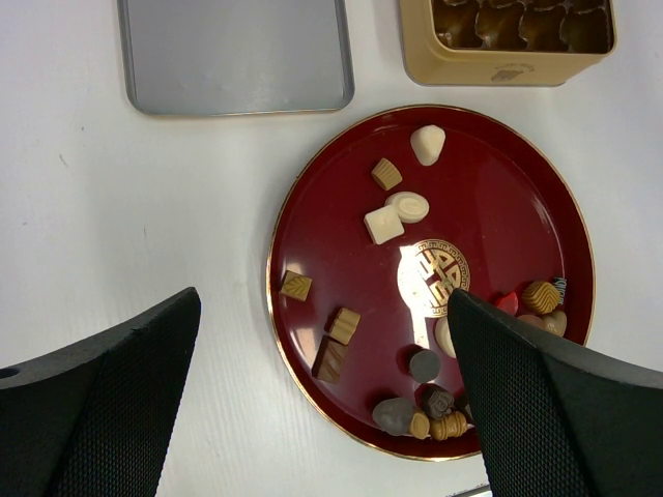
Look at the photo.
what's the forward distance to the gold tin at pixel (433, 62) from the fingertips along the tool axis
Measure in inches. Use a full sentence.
Only counting the approach direction, the gold tin at pixel (433, 62) is forward of the fingertip plane by 10.2 inches.
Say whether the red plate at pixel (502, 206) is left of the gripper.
no
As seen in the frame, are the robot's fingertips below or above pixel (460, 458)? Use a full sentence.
In the frame, the robot's fingertips are above pixel (460, 458).
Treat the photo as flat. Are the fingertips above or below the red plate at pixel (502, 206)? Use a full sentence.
In the photo, the fingertips are below the red plate at pixel (502, 206).
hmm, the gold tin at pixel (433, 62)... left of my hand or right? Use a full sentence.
In the photo, the gold tin at pixel (433, 62) is found to the right of the gripper.
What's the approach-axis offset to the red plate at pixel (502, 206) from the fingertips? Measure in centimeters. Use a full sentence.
To be level with the red plate at pixel (502, 206), the gripper must still advance 19.4 centimeters.
